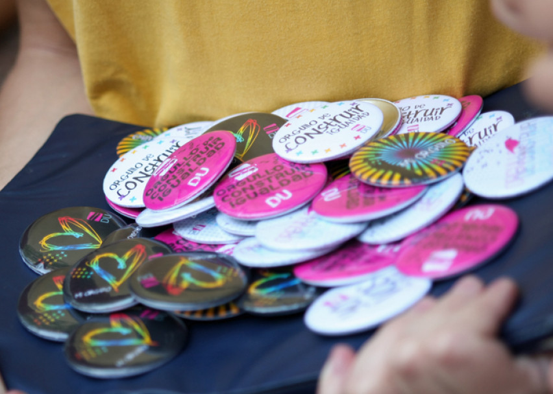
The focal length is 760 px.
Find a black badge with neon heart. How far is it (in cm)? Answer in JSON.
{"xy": [124, 343], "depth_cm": 34.1}
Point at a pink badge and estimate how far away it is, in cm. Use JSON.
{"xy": [458, 242], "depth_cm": 33.0}
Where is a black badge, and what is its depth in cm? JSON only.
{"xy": [109, 275], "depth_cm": 37.0}
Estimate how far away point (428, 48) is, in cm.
44.1
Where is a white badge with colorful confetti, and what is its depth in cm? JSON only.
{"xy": [327, 132], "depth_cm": 41.1}
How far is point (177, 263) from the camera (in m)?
0.363
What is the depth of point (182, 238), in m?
0.404
